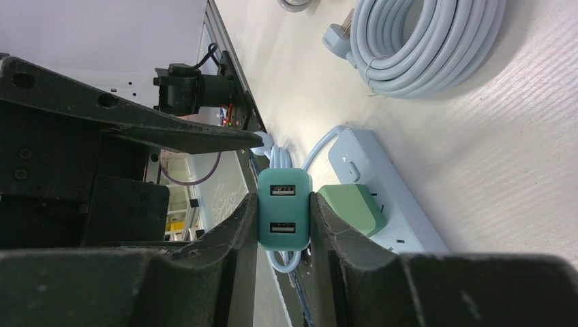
The spot at pixel (66, 206) sits 16.2 centimeters from the camera.
Going straight from the spot at pixel (249, 283) to the spot at pixel (249, 266) covers 0.6 centimeters.
The segment joining the spot at pixel (534, 30) and the spot at pixel (350, 218) has a length of 15.7 centimeters.
By my estimate, the spot at pixel (534, 30) is 16.6 centimeters from the camera.
The camera depth at the spot at pixel (518, 65) is 17.3 centimeters.
Looking at the spot at pixel (350, 218) and the spot at pixel (249, 283), the camera sits closer to the spot at pixel (249, 283).
The distance between the lens and the spot at pixel (249, 266) is 9.5 centimeters.
